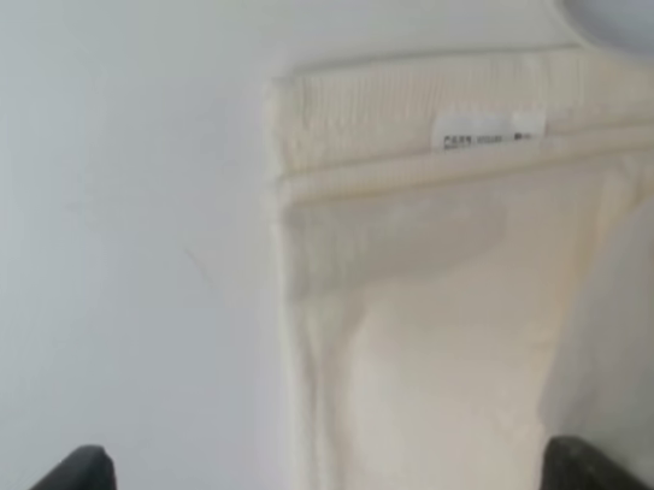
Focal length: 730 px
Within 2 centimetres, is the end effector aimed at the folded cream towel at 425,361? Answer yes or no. no
